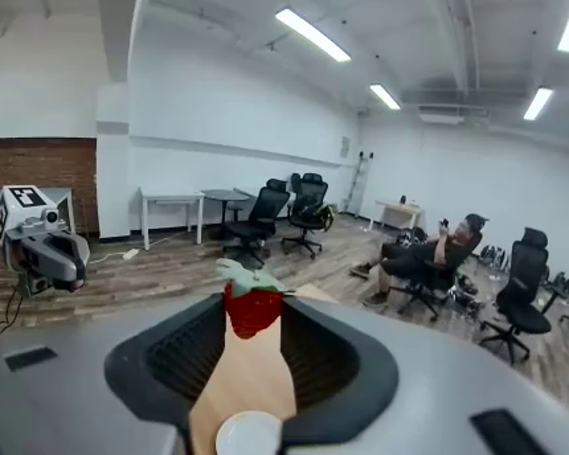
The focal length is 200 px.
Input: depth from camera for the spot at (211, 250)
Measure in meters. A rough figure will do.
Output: It's 2.6 m away.
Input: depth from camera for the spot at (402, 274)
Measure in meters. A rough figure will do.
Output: It's 1.9 m away.
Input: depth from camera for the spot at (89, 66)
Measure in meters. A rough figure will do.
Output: It's 1.3 m away.
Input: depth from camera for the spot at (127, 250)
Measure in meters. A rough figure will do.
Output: It's 2.1 m away.
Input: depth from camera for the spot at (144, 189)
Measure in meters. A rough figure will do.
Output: It's 2.3 m away.
